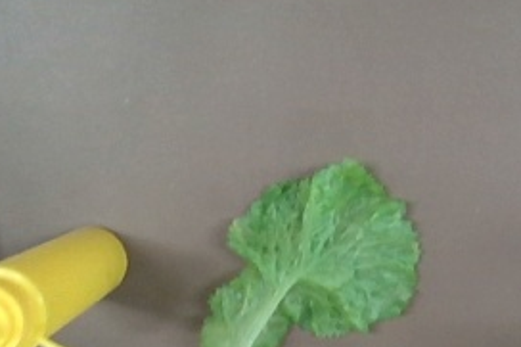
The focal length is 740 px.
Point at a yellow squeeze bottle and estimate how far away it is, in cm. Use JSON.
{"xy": [6, 311], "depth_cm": 35.2}
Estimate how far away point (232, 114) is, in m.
0.482
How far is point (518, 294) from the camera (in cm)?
50.0
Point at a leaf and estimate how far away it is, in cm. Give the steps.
Position in the image: (330, 248)
Edge pixels: (211, 310), (407, 216)
Size in the image = √((407 - 211)² + (310 - 216)²) = 217 px
Actual size ≈ 14.1 cm
Distance = focal length · actual size / size in the image = 740 · 14.1 / 217 = 48.1 cm
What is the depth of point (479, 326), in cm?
50.5
